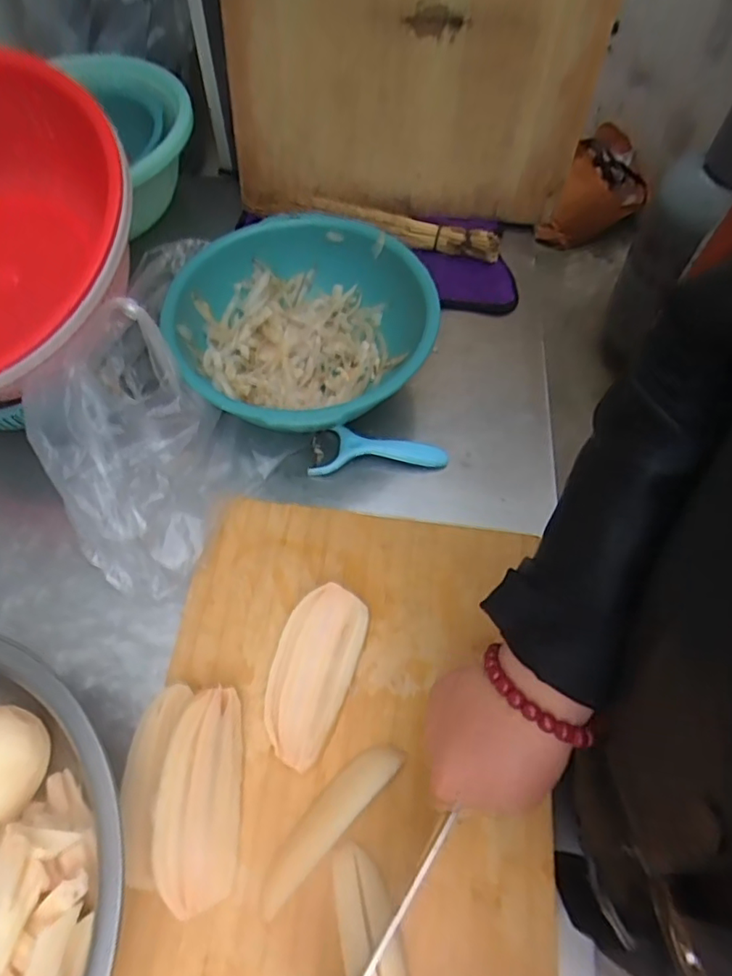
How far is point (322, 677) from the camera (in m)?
0.48
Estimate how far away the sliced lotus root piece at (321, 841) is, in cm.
44.3
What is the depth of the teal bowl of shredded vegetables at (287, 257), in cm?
63.1
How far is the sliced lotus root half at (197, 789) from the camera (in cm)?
44.2
